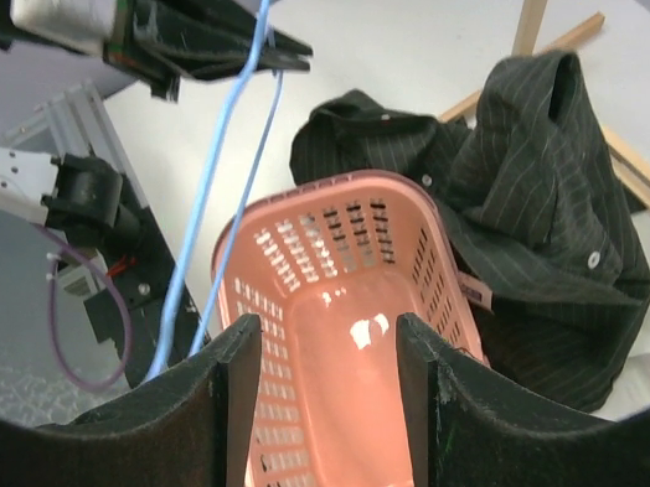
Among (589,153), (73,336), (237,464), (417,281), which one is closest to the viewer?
(237,464)

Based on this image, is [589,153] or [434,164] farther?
[434,164]

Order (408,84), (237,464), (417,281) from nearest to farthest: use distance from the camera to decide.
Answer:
(237,464) < (417,281) < (408,84)

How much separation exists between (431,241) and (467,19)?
1.444 ft

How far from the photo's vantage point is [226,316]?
0.405m

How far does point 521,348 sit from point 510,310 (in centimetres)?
4.1

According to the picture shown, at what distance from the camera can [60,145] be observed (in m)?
0.739

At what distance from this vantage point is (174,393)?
83 millimetres

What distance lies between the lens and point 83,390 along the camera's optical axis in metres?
0.577

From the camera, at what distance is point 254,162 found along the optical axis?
2.042 ft

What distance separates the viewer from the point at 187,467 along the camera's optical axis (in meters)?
0.071

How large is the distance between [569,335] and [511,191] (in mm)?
248

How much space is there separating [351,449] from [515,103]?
0.376 meters

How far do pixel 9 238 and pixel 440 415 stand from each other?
759 millimetres

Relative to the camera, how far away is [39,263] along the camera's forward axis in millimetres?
660

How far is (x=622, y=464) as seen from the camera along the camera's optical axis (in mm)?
38

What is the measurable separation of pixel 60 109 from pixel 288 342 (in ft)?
1.755

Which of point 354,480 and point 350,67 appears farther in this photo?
point 350,67

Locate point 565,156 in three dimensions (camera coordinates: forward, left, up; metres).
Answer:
(0.287, -0.142, 0.051)

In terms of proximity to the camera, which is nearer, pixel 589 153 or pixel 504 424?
pixel 504 424

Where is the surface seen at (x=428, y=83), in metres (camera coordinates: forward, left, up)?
(0.667, -0.140, 0.216)

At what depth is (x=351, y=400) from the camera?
1.699ft

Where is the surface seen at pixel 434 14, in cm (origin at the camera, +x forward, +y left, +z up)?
(71.2, -15.8, 32.9)
